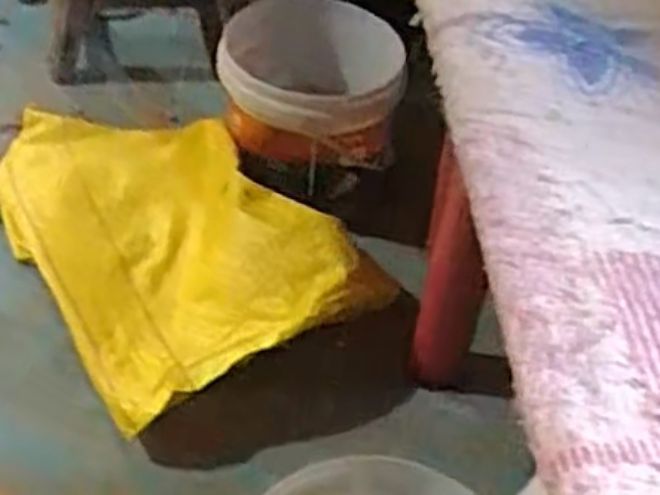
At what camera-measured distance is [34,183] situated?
105.3 cm

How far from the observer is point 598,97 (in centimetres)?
46.0

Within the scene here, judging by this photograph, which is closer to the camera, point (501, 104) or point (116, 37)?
point (501, 104)

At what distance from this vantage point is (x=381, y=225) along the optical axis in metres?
1.078

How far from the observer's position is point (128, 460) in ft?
2.873

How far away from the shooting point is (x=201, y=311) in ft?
3.010

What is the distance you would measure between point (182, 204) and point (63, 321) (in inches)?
7.31

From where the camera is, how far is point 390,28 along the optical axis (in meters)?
1.043

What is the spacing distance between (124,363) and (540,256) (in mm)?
578

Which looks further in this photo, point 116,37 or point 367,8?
point 116,37

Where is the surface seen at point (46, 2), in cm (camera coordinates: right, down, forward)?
(-39.9, -34.6, 135.0)

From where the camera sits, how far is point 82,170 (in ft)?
3.613

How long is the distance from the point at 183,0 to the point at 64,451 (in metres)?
0.629

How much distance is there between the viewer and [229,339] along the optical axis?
2.881 ft

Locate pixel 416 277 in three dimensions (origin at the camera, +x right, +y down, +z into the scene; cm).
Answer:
(10.3, 3.5, 111.2)

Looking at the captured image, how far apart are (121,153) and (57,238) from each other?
0.554 ft

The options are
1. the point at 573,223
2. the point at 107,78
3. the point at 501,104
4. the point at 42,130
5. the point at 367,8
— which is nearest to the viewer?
the point at 573,223

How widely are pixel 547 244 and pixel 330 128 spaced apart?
62.0cm

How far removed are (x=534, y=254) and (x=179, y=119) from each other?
2.941ft

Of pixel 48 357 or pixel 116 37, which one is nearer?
pixel 48 357

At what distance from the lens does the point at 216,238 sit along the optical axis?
0.965m

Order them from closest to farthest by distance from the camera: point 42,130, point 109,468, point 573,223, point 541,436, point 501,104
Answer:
point 541,436
point 573,223
point 501,104
point 109,468
point 42,130

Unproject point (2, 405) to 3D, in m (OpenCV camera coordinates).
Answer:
(-0.313, 0.151, 0.919)
